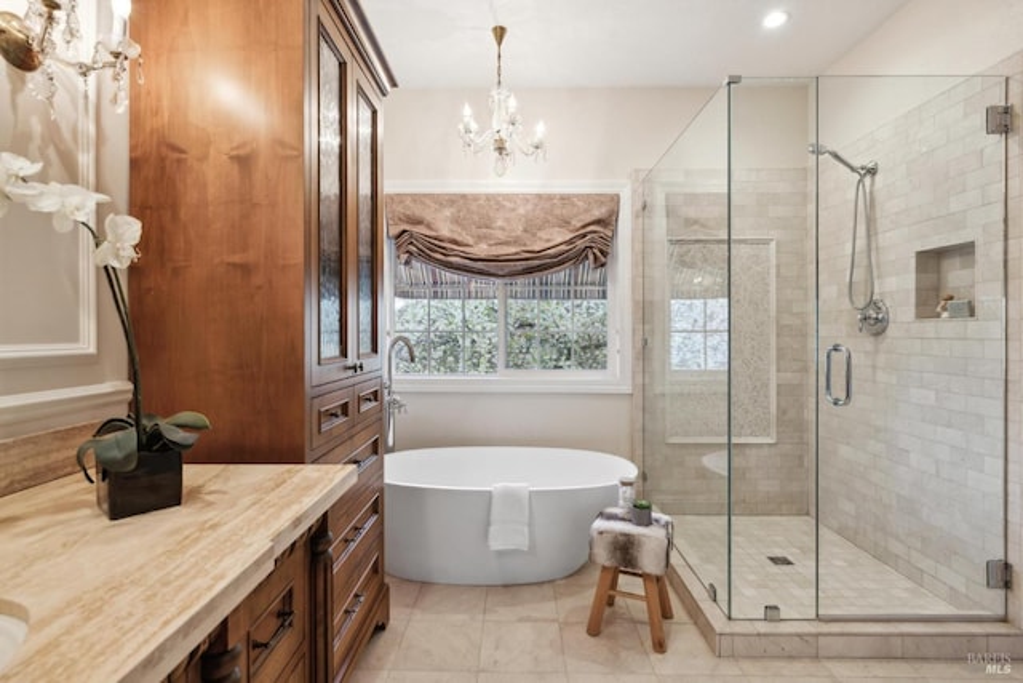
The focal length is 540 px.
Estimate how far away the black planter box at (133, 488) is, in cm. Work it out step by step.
Opposite edges: (96, 493), (182, 473)
True size ≈ 15.7 cm
Size in the image = √((182 − 96)² + (493 − 473)²) = 88 px
Depth = focal length × true size ÷ size in the image = 540 × 15.7 ÷ 88 = 96.3 cm
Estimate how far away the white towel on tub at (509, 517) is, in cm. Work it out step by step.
Opposite edges: (509, 483), (509, 551)
True size ≈ 30.0 cm
Size in the image = 551 − 483 = 68 px
Depth = focal length × true size ÷ size in the image = 540 × 30.0 ÷ 68 = 238.2 cm
